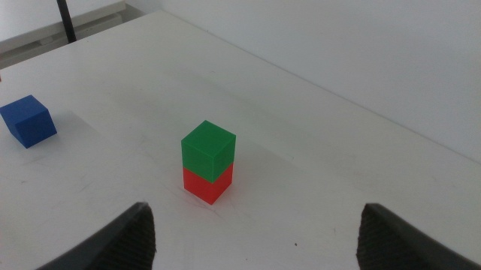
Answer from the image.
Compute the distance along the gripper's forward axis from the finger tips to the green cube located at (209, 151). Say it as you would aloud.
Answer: two hundred eighty-one millimetres
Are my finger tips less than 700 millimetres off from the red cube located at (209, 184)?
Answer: yep
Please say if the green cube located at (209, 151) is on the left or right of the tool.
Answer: left
